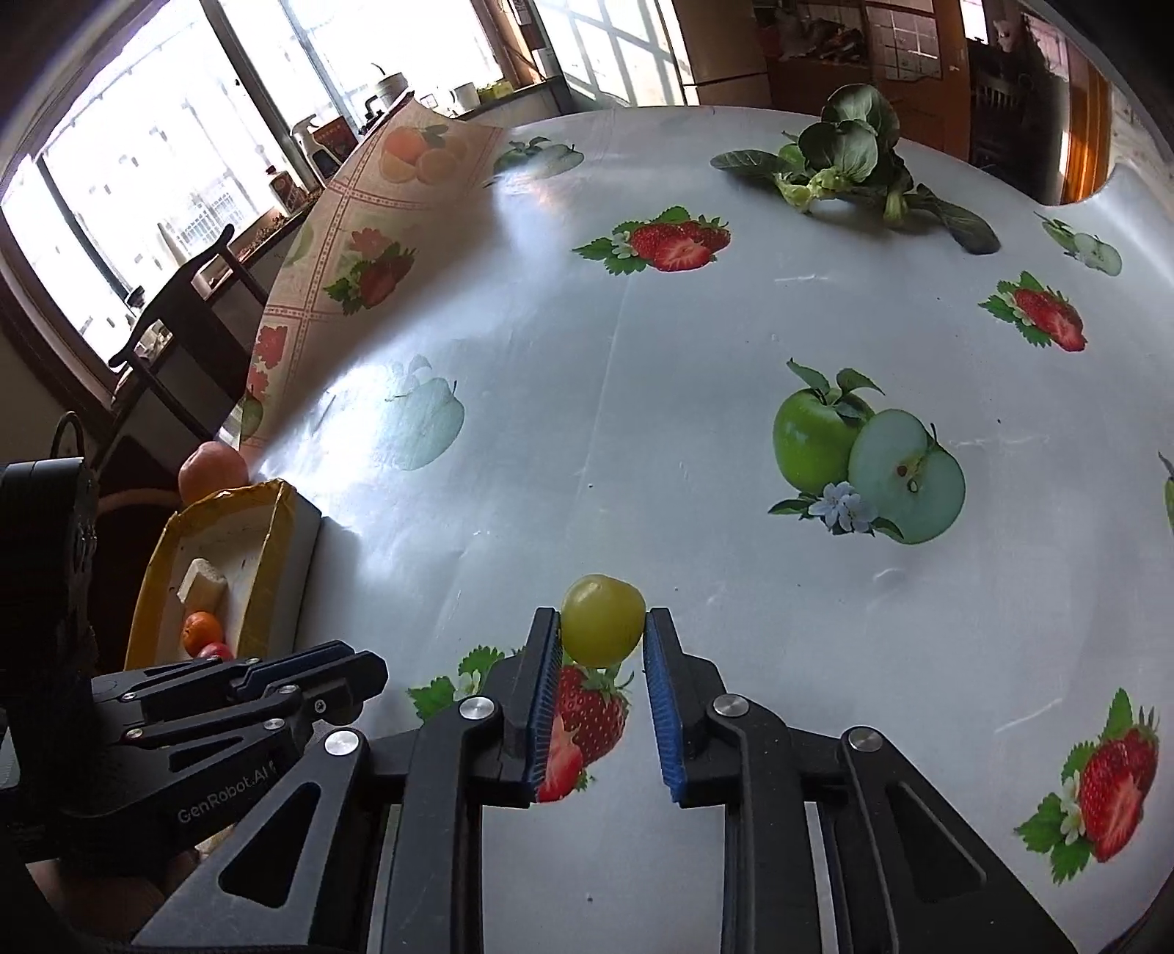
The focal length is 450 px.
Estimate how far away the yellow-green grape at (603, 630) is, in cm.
12.1
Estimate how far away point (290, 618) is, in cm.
20.4
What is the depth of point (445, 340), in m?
0.27
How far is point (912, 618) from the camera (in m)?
0.13
